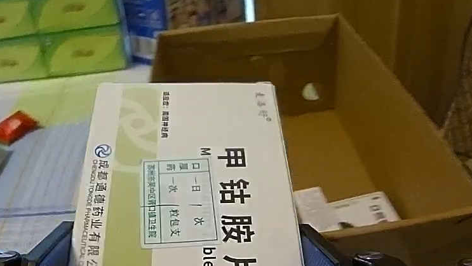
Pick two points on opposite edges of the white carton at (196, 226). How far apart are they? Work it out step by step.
Physical span ≈ 6.3 cm
Opposite edges: (75, 224), (297, 229)
Apparent span = √((297 − 75)² + (229 − 224)²) = 222 px
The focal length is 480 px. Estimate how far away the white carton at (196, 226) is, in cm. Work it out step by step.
Distance from the camera = focal length × physical span ÷ apparent span = 480 × 6.3 ÷ 222 = 13.6 cm
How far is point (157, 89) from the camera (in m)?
0.171
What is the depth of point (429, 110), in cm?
101.2
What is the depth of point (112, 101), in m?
0.167
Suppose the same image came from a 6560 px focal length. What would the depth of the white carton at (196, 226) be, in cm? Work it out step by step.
Distance from the camera = focal length × physical span ÷ apparent span = 6560 × 6.3 ÷ 222 = 186.2 cm
